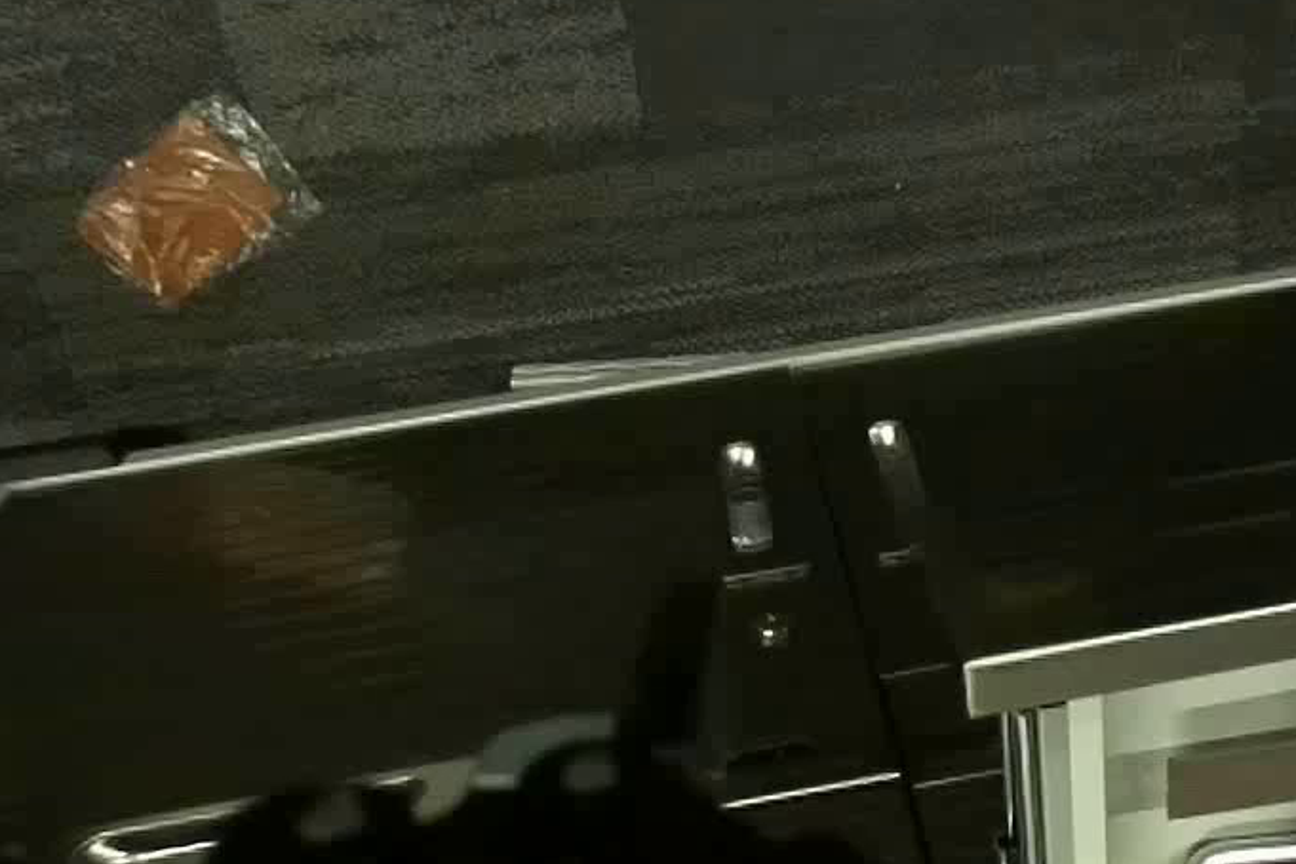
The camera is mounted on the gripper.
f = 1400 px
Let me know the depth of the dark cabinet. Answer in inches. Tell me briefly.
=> Depth: 33.8 inches.
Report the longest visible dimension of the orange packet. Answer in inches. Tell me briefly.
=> 7.3 inches.
